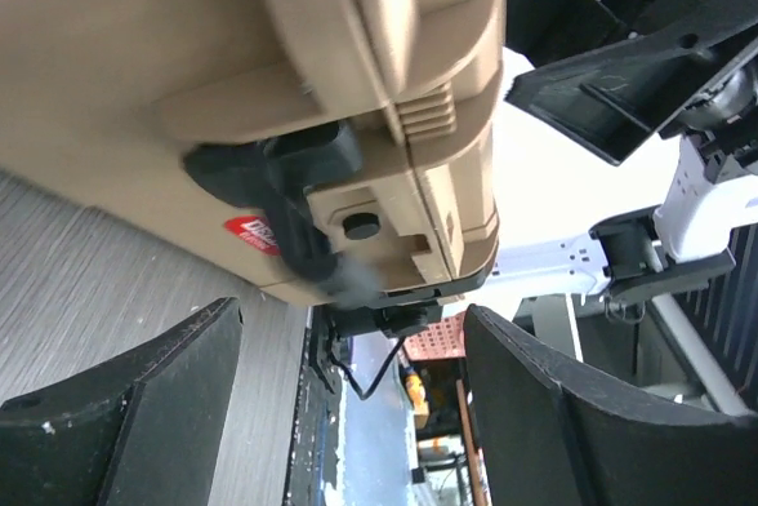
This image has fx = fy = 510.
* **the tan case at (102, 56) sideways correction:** left by 8 centimeters
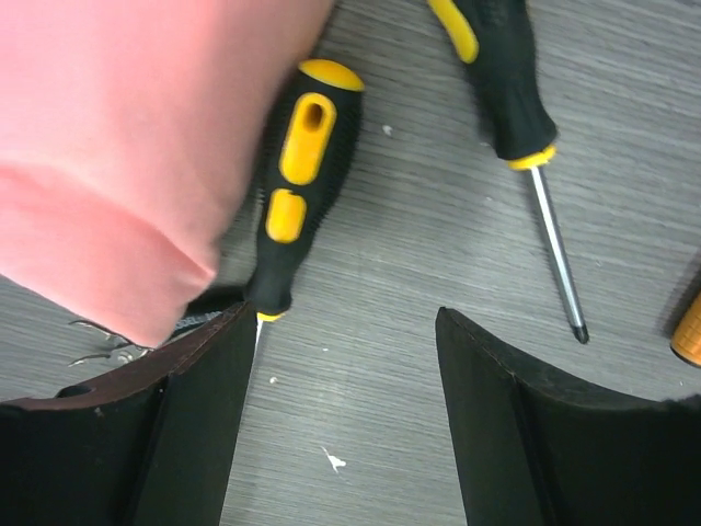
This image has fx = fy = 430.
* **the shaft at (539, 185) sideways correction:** right by 7 centimeters
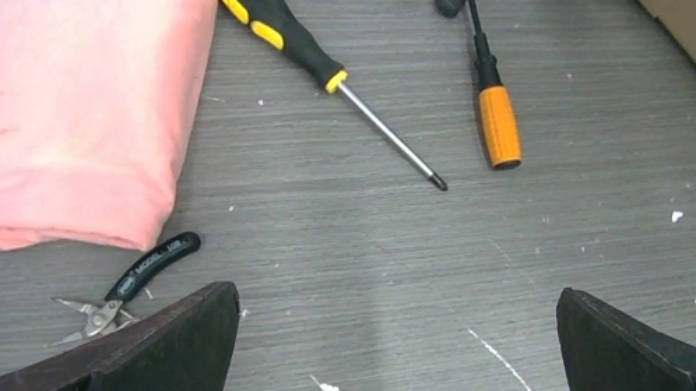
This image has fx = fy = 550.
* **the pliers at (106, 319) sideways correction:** left by 17 centimeters
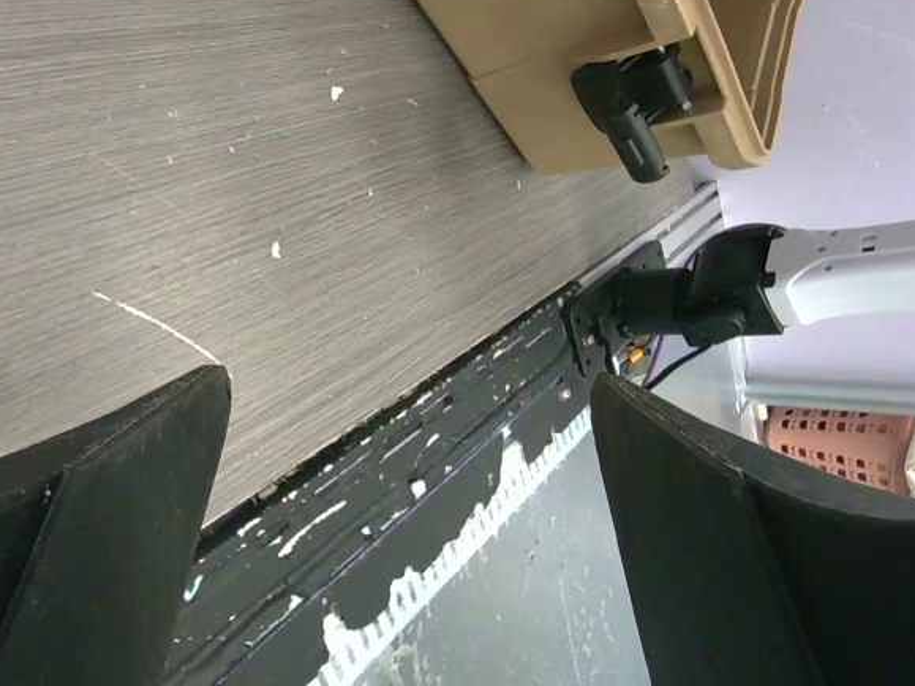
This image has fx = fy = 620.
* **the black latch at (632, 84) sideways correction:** right by 12 centimeters
